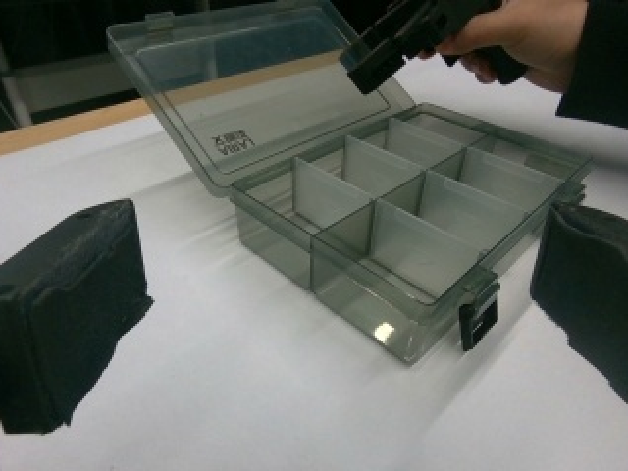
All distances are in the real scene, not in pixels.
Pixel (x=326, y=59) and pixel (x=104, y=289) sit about 30 cm from each other.
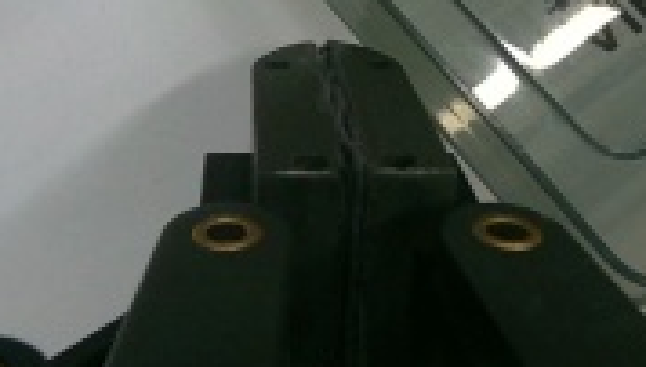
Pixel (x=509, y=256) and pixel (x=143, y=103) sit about 6 cm from each other.
